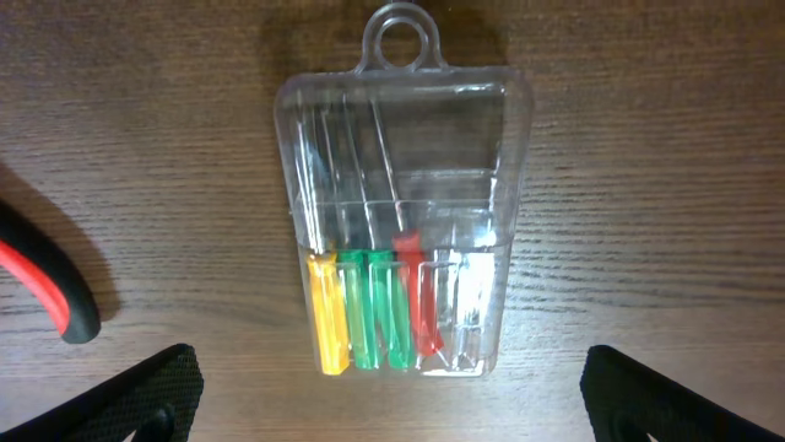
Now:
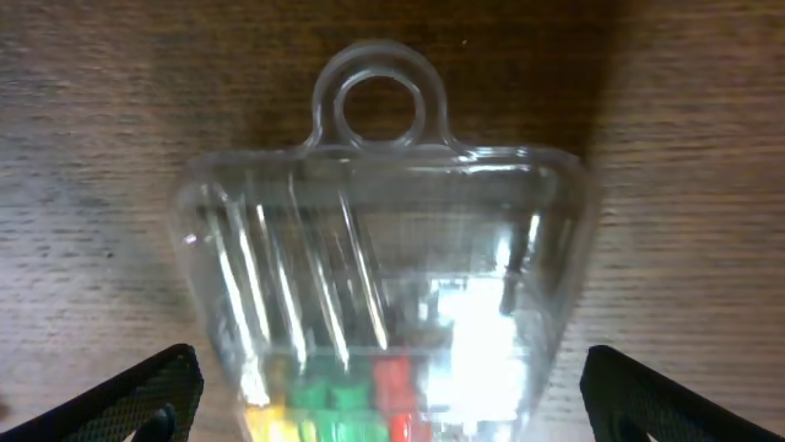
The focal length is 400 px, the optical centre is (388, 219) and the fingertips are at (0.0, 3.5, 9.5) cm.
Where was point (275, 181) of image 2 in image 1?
[334, 98]
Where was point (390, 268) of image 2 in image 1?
[404, 170]
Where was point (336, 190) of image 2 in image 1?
[372, 106]
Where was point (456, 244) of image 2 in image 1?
[451, 145]
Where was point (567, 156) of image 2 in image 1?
[520, 74]
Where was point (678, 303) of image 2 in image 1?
[612, 198]
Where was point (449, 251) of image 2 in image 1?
[443, 154]
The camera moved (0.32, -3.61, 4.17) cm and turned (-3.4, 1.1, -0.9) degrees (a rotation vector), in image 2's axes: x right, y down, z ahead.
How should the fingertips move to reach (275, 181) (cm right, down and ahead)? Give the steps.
In image 1: (334, 98)
Lens distortion: small
Corrected for the turn = (334, 98) rotated by (3.4, -1.1, 0.9) degrees = (327, 70)
Parallax in y = 70 - 181 = -111 px
Pixels from centre = 70 - 219 = -149 px
Depth = (focal length * move down - pixels from centre * move ahead) / parallax = (400 * (-3.61) - (-149) * 4.17) / (-111) = (-1444 - (-621.33)) / (-111) = -822.67 / (-111) = 7.4 cm
Right of the camera = (x - centre x) * depth / focal length = (275 - 388) * 7.4 / 400 = -2.1 cm
Down from the camera = (y - centre y) * depth / focal length = (181 - 219) * 7.4 / 400 = -0.7 cm
Offset = (right, down, depth) - fingertips = (-2.1, -0.7, 7.4) - (0.0, 3.5, 9.5) = (-2.1, -4.2, -2.1) cm
Would closing now pinch that exact spot? no
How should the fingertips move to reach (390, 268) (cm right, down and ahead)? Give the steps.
In image 1: (404, 170)
Lens distortion: small
Corrected for the turn = (404, 170) rotated by (3.4, -1.1, 0.9) degrees = (397, 146)
Parallax in y = 146 - 268 = -122 px
Pixels from centre = 146 - 219 = -73 px
Depth = (focal length * move down - pixels from centre * move ahead) / parallax = (400 * (-3.61) - (-73) * 4.17) / (-122) = (-1444 - (-304.41)) / (-122) = -1139.59 / (-122) = 9.3 cm
Right of the camera = (x - centre x) * depth / focal length = (390 - 388) * 9.3 / 400 = 0.0 cm
Down from the camera = (y - centre y) * depth / focal length = (268 - 219) * 9.3 / 400 = 1.1 cm
Offset = (right, down, depth) - fingertips = (0.0, 1.1, 9.3) - (0.0, 3.5, 9.5) = (0.0, -2.4, -0.2) cm
Would closing now pinch that exact spot? no
